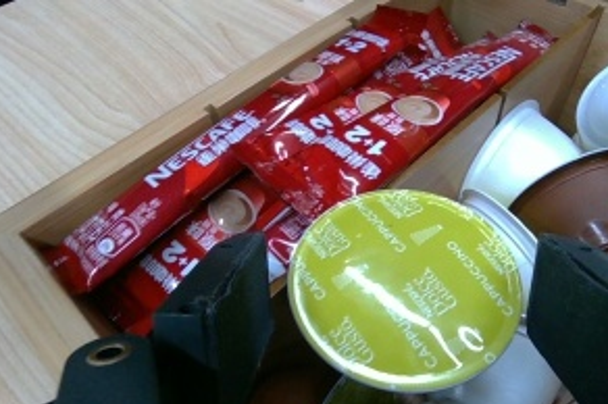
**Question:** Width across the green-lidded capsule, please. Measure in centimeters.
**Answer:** 4.6 cm

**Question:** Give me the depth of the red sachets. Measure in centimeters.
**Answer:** 14.6 cm

